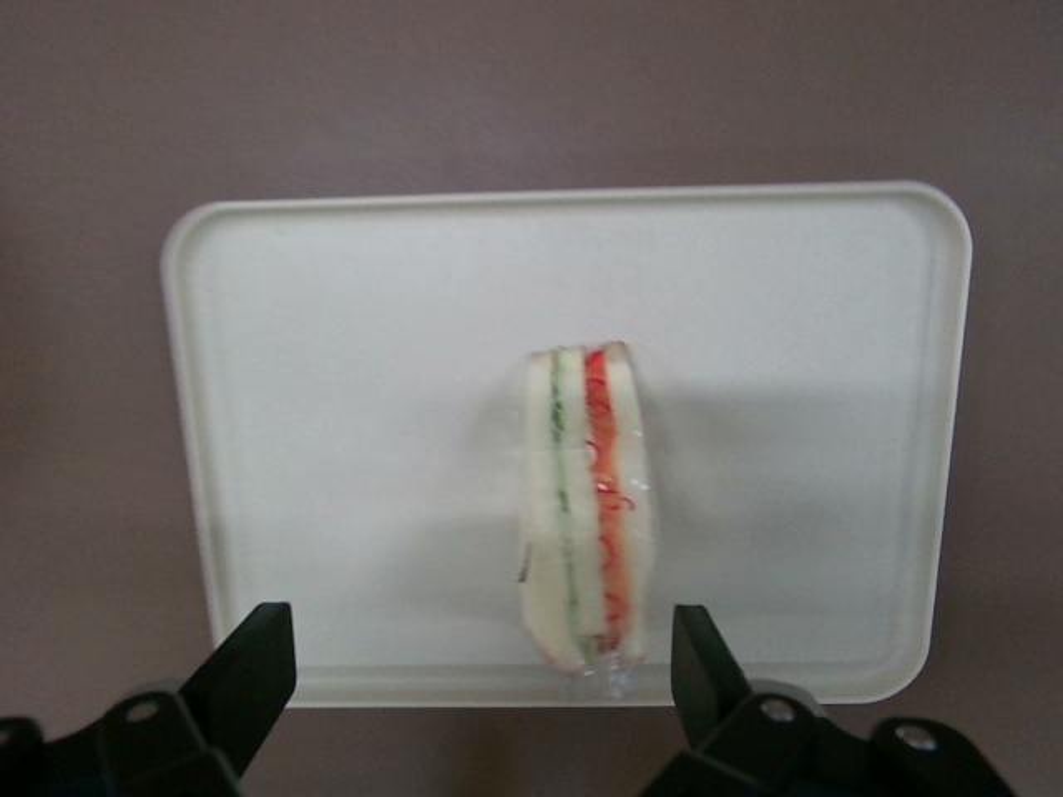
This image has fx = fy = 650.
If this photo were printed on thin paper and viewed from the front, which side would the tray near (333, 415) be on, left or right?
Left.

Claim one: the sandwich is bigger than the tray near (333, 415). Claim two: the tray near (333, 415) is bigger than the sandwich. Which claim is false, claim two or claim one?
Claim one.

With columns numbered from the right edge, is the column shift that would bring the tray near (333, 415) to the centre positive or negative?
Negative.

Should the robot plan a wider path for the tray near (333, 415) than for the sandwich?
Yes.

